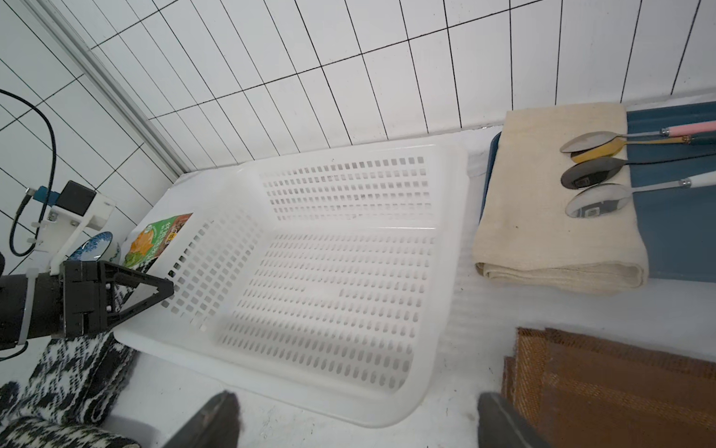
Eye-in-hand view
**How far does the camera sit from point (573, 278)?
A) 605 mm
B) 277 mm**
B) 277 mm

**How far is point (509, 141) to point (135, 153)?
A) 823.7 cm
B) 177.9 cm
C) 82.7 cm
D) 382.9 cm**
C) 82.7 cm

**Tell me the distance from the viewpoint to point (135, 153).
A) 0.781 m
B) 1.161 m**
A) 0.781 m

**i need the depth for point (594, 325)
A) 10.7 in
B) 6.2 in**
A) 10.7 in

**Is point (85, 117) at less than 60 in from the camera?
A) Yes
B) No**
A) Yes

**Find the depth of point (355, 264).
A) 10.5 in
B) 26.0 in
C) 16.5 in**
C) 16.5 in

